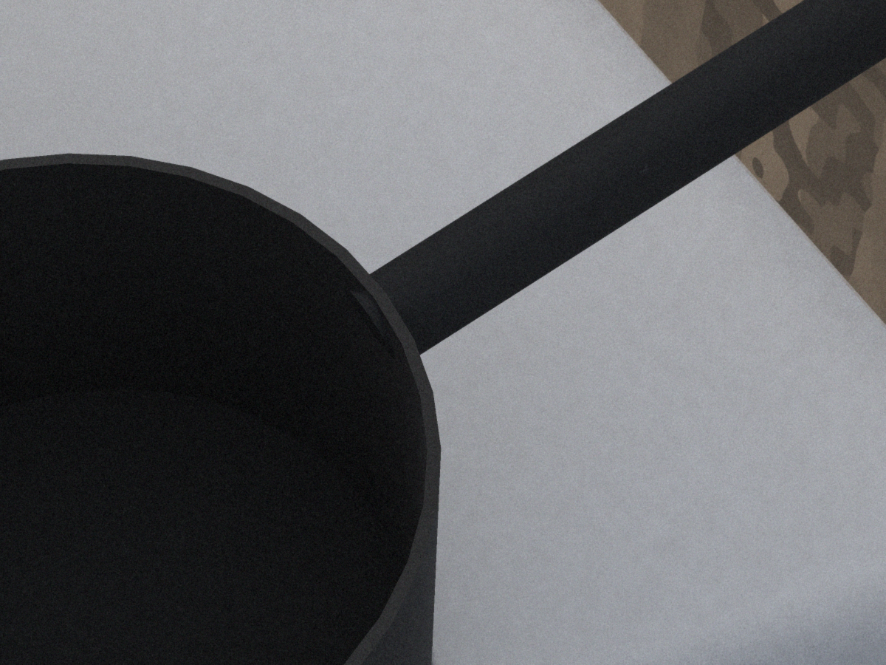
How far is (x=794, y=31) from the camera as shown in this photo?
61.4 centimetres

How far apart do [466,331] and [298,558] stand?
3.32 inches

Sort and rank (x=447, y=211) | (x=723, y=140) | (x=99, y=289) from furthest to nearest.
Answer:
(x=447, y=211), (x=99, y=289), (x=723, y=140)

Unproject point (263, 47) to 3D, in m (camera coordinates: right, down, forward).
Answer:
(-0.052, -0.083, 0.766)

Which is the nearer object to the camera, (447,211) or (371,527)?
(371,527)

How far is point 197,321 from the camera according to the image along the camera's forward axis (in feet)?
2.173

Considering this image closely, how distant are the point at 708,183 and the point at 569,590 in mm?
136

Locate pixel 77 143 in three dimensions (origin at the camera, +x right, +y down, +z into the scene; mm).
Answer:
(-103, -53, 745)

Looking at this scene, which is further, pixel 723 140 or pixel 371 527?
pixel 371 527

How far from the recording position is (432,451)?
1.880ft

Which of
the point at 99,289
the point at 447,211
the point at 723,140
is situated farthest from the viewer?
the point at 447,211

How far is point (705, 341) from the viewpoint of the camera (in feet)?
2.315

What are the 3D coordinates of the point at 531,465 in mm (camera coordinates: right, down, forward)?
(23, 34, 683)

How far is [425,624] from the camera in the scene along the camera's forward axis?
59.3 centimetres

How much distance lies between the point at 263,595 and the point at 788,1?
1.048 feet

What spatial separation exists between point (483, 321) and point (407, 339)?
4.77 inches

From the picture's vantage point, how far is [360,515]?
670mm

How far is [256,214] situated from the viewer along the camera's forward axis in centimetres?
61.6

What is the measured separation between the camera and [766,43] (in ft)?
2.014

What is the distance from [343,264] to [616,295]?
5.20 inches

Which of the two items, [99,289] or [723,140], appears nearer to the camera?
[723,140]

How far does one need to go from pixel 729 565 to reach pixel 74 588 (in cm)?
16.4

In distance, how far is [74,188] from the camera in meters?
0.627
